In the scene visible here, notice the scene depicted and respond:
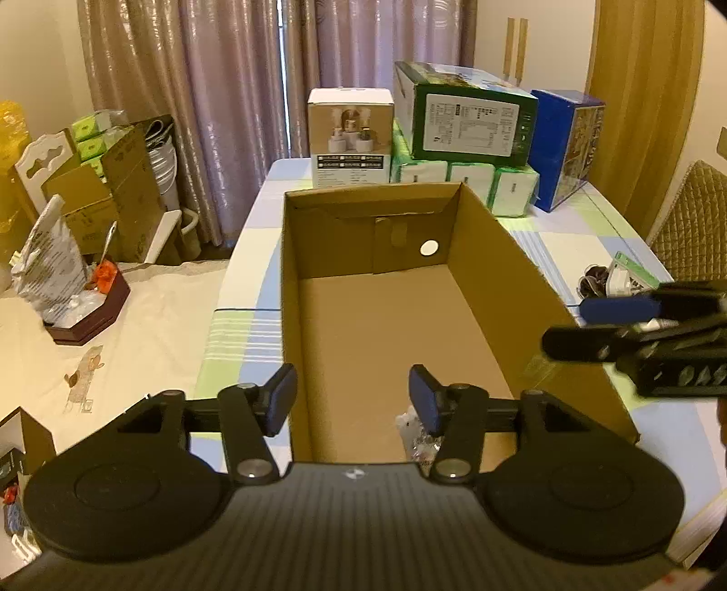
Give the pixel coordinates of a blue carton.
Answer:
[566,145]

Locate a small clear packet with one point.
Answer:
[416,438]

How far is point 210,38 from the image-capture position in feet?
3.514

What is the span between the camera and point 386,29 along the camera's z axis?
1.100 meters

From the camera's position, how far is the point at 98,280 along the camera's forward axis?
0.768 meters

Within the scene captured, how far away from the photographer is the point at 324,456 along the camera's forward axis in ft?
0.913

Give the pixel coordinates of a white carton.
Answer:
[350, 136]

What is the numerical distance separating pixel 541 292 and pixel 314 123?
41.2cm

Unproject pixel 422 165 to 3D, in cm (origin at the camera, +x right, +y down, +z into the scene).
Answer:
(10.7, -19.3, 50.3)

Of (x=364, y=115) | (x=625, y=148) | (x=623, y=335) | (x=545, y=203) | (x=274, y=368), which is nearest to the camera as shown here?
(x=623, y=335)

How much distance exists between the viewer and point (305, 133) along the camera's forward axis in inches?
56.21

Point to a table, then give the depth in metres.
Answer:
[586, 245], 0.512 metres

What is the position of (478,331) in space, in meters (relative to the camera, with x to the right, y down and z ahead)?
(0.146, 0.050, 0.379)

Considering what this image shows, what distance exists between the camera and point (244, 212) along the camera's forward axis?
1691 millimetres

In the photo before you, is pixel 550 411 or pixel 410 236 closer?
pixel 550 411

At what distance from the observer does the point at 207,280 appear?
85.1 centimetres

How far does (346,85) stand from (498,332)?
4.424 ft

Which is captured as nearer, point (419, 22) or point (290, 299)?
point (290, 299)

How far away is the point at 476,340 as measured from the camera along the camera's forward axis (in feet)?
1.212

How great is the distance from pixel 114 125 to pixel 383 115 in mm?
1132

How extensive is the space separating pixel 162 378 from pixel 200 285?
0.954 feet

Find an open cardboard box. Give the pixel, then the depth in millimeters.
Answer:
(495, 254), 334 millimeters

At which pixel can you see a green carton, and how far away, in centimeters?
(468, 121), 45.4 centimeters
